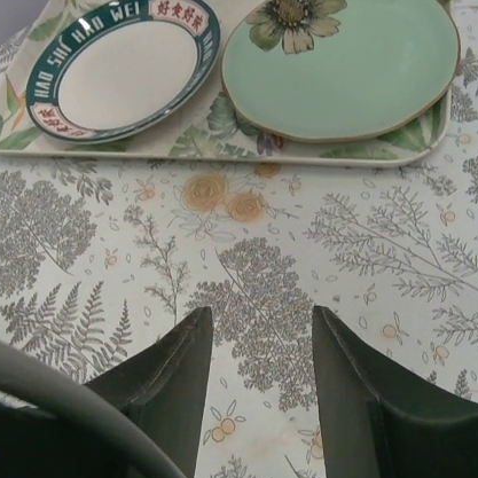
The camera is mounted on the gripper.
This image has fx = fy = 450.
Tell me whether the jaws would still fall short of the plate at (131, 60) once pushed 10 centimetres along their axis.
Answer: yes
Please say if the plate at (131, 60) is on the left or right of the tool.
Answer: Left, I think.
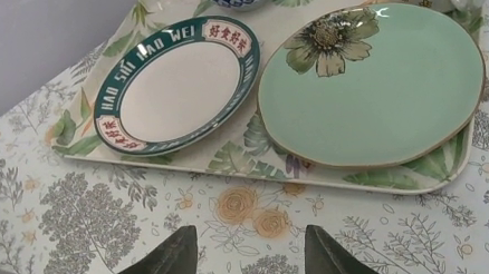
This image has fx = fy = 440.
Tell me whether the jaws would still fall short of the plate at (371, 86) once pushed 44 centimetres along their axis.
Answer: no
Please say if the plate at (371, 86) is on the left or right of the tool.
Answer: Right, I think.
